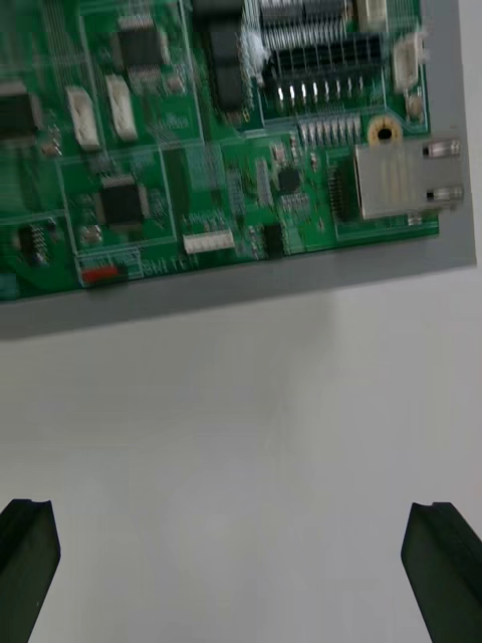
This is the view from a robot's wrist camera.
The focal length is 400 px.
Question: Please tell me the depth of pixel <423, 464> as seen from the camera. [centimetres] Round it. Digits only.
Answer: 26

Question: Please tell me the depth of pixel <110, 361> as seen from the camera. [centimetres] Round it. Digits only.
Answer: 25

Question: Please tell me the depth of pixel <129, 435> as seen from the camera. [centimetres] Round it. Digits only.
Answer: 25

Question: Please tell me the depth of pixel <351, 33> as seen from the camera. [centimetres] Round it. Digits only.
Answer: 9

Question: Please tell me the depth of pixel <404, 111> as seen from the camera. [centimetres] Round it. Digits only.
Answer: 10

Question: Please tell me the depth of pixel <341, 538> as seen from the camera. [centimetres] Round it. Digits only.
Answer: 26

